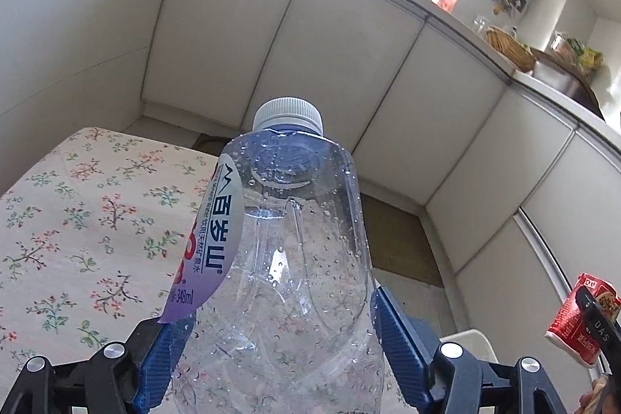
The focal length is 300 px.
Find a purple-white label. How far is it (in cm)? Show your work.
Location: (208, 249)
Endpoints: (185, 317), (239, 174)
Apparent size = sqrt((239 - 185)**2 + (317 - 174)**2) = 153 px
True size ~ 5.0 cm
Depth = focal length * true size / apparent size = 300 * 5.0 / 153 = 9.8 cm
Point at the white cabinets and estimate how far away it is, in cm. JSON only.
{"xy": [525, 201], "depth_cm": 63.2}
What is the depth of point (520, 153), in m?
0.680
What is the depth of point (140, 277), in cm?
29.1
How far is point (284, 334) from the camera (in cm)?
8.1
